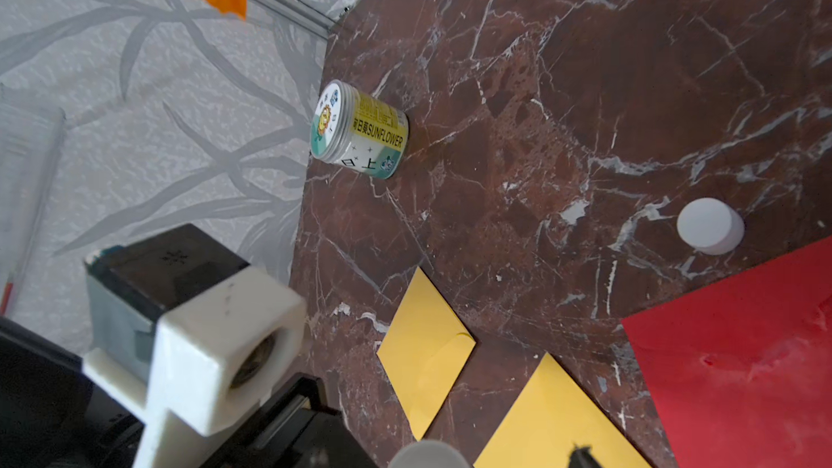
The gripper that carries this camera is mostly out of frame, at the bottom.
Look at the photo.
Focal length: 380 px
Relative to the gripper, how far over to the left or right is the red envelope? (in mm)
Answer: 158 to the right
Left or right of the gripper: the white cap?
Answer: right
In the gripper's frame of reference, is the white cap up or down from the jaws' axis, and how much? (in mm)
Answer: 12 up
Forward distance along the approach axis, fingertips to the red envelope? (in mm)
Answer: 63
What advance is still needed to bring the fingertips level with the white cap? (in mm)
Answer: 110
